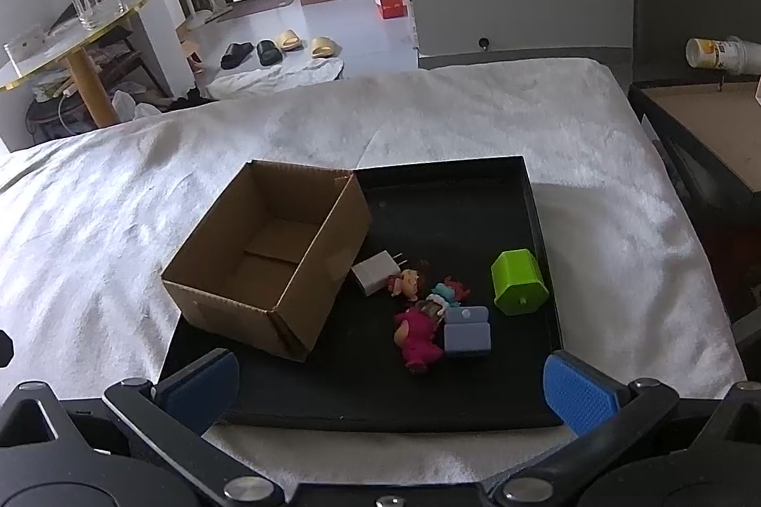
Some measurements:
need width of the green cube
A. 2 cm B. 5 cm
Answer: B. 5 cm
what depth is the cardboard box near 261,268 at
A. 35 cm B. 57 cm
Answer: B. 57 cm
